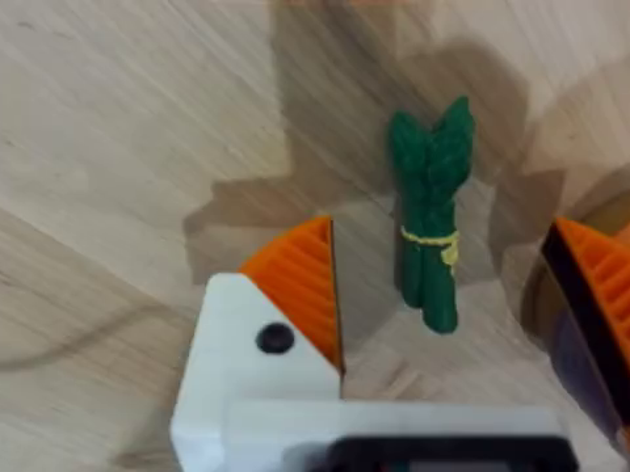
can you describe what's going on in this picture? a gripper with white and orange parts is reaching over a light wood-look surface, with a small green tied bundle between its fingers. shadows fall across the surface, and a rounded tan and purple shape is partly hidden at the right edge.
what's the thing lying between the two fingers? it's a green bundle that looks like toy asparagus, tied with a yellow band.
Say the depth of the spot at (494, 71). 189 millimetres, roughly.
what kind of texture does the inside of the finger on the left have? raised parallel ridges
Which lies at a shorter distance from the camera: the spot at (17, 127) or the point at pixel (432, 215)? Going with the spot at (17, 127).
